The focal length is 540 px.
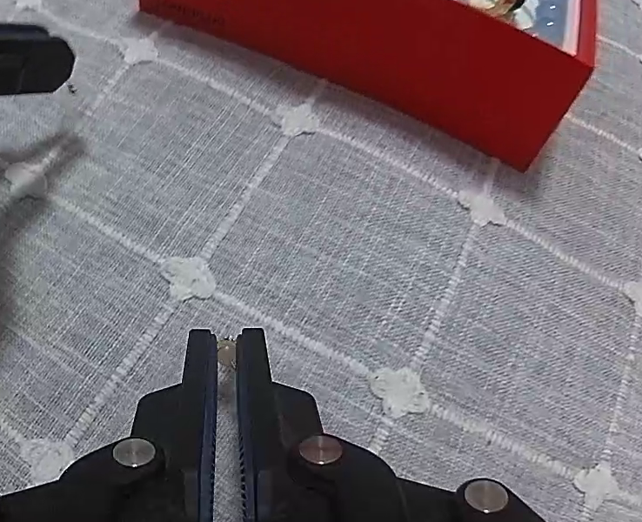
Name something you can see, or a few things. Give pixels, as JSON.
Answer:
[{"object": "small pearl earring", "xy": [225, 352]}]

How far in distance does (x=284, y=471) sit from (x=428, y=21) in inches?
5.45

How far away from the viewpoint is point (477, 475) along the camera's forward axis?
13.9 centimetres

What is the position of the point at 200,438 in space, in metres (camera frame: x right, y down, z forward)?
(-0.020, 0.031, 0.086)

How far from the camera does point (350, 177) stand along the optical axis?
179 mm

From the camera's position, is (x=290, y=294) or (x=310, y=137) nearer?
(x=290, y=294)

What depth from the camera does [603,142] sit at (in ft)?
0.67

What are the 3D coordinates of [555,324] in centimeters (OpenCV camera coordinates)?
(7.7, 2.2, 16.3)

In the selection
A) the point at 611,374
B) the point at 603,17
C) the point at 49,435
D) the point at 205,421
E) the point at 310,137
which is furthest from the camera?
the point at 603,17

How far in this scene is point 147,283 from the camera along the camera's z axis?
0.512ft

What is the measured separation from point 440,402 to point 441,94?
103mm

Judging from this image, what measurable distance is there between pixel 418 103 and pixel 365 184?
3.9 centimetres

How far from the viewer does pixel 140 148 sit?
17.6 centimetres

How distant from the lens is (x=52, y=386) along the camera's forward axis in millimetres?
137

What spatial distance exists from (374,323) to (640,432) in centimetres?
10.1

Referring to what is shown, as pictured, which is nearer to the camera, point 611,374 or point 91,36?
point 611,374

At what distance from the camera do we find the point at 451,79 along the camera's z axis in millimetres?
171

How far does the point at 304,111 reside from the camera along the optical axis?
19.0cm
